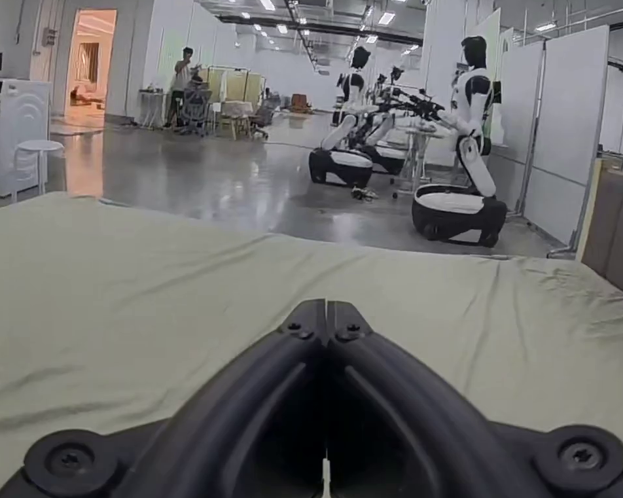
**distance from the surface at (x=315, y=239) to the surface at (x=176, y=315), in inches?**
Straight line: 76.3 inches.

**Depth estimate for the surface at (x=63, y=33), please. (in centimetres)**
Depth: 592.7 centimetres.

